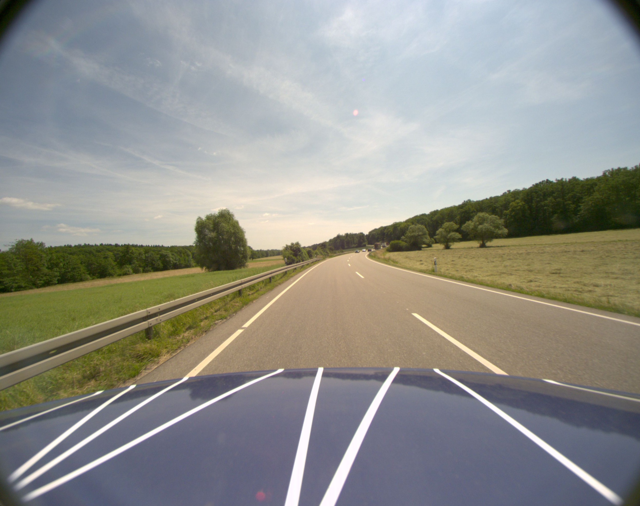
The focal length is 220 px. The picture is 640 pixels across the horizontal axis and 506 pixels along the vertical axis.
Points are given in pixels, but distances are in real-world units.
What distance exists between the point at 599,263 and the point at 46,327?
40.7 meters

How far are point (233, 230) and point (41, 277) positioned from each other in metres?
77.7

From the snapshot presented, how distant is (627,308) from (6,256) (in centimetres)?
11900

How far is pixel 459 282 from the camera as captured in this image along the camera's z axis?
1129 centimetres

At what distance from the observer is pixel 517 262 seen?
96.7 feet

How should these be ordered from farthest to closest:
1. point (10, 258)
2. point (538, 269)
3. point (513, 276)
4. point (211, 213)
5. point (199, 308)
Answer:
point (10, 258) > point (211, 213) > point (538, 269) > point (513, 276) > point (199, 308)

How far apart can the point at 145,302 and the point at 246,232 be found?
45023mm

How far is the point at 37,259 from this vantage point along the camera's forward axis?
74.0 metres

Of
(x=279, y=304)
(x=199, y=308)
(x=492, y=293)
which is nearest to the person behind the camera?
(x=199, y=308)

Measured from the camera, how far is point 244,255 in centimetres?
5686

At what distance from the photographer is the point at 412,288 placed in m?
10.0

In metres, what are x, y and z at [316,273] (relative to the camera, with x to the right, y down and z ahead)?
(-0.40, 1.44, 17.86)

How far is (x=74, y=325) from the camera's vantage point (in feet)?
32.4

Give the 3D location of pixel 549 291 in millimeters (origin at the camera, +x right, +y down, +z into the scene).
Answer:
(13074, 2034, 12879)

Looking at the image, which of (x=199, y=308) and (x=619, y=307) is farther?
(x=619, y=307)

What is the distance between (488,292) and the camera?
857 centimetres

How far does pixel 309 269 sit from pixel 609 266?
26.1 m

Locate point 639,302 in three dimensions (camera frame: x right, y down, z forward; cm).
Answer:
(1333, 196, 942)

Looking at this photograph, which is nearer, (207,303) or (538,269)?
(207,303)

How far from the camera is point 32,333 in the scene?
931 centimetres

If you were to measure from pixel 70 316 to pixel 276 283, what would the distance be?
445 inches

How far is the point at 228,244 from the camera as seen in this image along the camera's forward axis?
178 ft

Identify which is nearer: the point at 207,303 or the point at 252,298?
the point at 207,303
